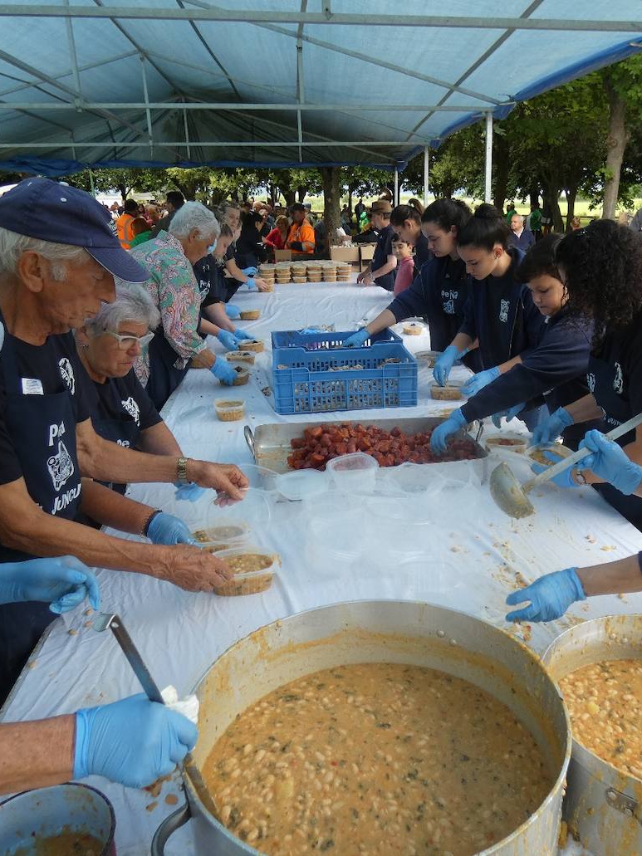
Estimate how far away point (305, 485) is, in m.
2.307
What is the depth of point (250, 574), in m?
1.880
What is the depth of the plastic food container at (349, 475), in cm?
229.1
